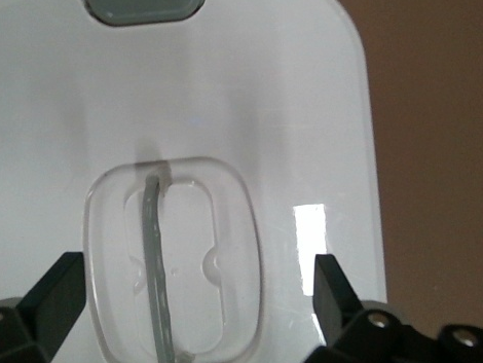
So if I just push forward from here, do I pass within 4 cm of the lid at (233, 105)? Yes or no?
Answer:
no
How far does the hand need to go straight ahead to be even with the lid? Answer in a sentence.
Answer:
Looking down the gripper's axis, the fingertips are behind the lid by 6.1 cm.
